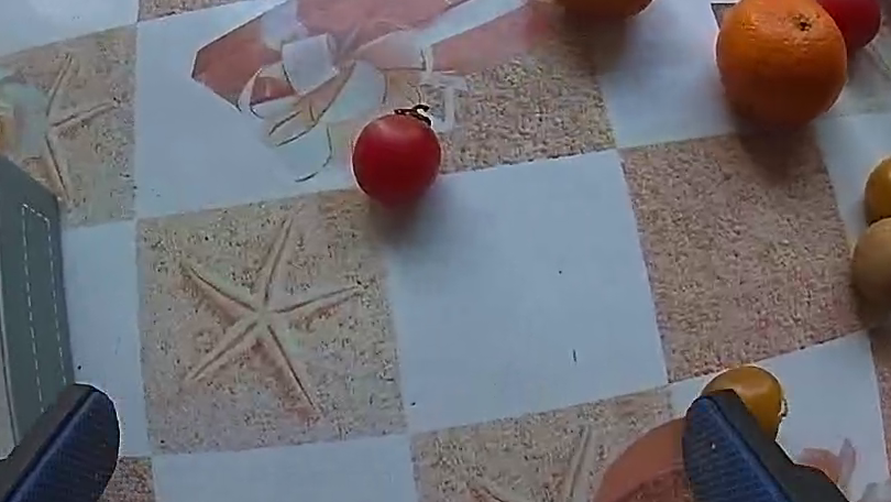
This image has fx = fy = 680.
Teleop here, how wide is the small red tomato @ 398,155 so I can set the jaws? About 0.8 in.
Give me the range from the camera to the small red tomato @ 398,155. The depth is 6.3 in.
